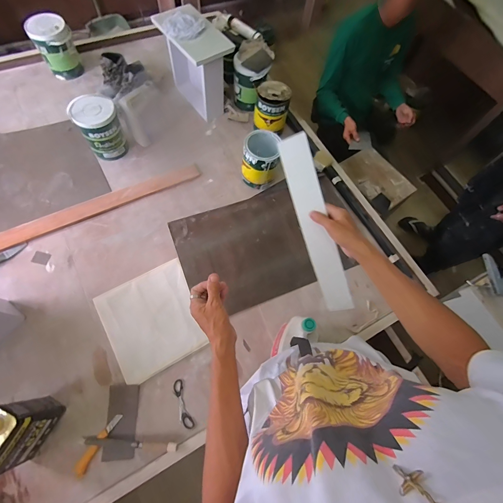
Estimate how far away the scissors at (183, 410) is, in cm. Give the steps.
Edges: (176, 380), (190, 429)
Actual size across the line of sight ~ 17.0 cm
Size in the image = sqrt((190 - 176)**2 + (429 - 380)**2) = 51 px
Focal length ~ 280 px
Depth = focal length * actual size / size in the image = 280 * 17.0 / 51 = 93.3 cm
